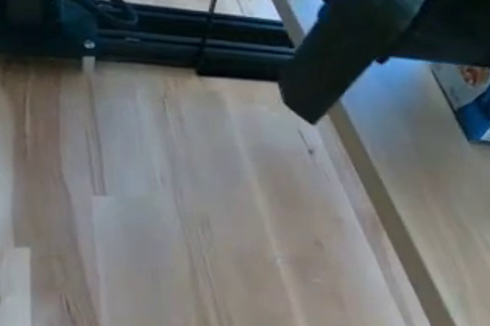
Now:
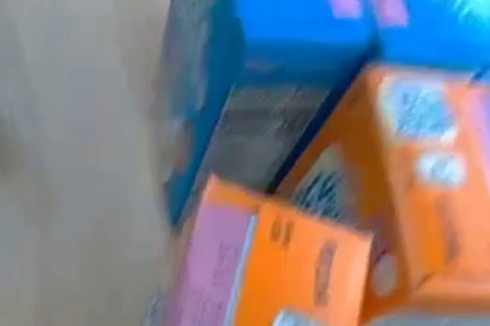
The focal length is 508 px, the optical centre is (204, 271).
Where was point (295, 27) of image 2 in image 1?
out of view
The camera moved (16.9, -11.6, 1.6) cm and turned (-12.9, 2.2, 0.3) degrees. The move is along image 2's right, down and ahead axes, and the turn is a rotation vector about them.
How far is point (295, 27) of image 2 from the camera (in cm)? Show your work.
Same point in image 1: out of view, so can't triangulate
Estimated depth ≈ 14.3 cm
